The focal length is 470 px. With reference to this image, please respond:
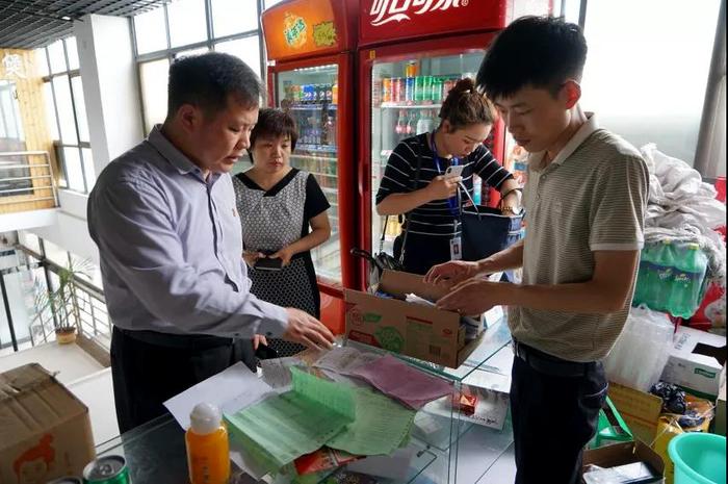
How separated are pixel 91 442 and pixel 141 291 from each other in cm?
42

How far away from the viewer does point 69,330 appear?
21.9 ft

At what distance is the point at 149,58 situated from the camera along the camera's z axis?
23.0 ft

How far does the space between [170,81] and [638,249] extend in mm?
1310

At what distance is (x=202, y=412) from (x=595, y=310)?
2.92 ft

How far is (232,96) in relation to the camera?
1319mm

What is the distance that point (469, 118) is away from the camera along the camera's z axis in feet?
6.72

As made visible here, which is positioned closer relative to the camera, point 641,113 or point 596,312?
point 596,312

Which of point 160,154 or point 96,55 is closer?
point 160,154

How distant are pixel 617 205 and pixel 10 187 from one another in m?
11.3

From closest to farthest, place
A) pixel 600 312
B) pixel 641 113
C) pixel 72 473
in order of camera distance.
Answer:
pixel 72 473 → pixel 600 312 → pixel 641 113

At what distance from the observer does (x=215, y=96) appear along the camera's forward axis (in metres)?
1.31

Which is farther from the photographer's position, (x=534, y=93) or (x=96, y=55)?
(x=96, y=55)

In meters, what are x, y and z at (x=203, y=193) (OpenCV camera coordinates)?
(-0.51, -0.16, 1.48)

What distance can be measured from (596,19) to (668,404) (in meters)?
2.22

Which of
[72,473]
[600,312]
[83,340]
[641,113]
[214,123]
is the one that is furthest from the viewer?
[83,340]

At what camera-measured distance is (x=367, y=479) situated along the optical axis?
1042mm

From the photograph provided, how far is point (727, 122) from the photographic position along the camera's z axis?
43 cm

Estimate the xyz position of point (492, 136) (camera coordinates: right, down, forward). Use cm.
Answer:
(72, -59, 260)

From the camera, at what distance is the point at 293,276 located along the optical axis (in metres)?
2.46

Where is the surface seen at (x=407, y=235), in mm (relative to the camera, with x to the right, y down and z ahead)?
(225, -33, 2432)

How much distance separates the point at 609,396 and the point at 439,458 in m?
1.50

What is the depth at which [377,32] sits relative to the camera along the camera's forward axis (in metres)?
2.86
